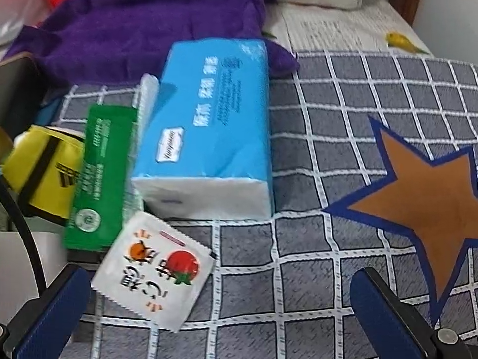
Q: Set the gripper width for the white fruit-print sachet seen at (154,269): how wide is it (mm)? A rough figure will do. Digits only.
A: 66
